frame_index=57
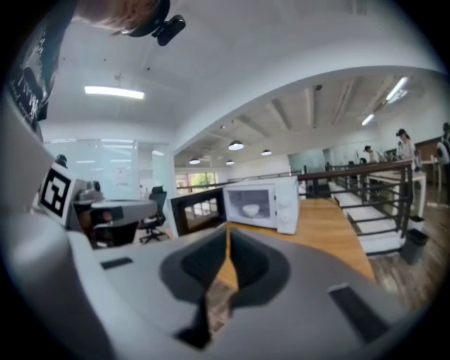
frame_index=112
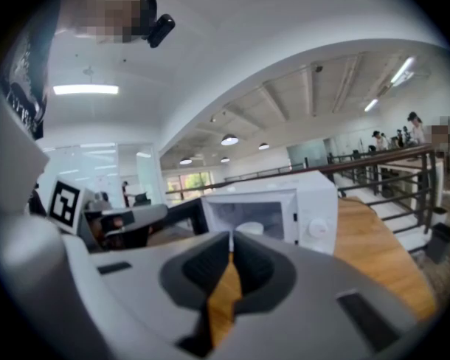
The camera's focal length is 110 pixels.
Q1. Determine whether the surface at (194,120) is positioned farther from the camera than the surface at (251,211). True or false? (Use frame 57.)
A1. True.

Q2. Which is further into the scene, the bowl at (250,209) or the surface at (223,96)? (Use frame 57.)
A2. The surface at (223,96).

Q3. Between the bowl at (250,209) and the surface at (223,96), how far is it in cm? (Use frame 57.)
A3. Roughly 200 cm.

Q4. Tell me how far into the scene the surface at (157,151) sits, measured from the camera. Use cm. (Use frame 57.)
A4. Roughly 312 cm.

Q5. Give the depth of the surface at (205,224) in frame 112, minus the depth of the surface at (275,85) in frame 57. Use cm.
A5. -64 cm.

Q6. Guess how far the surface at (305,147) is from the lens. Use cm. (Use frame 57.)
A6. Roughly 417 cm.

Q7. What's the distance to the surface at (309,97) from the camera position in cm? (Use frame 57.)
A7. Roughly 233 cm.

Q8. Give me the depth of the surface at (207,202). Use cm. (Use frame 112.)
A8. Roughly 43 cm.

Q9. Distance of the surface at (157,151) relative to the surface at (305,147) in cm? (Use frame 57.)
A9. Roughly 608 cm.

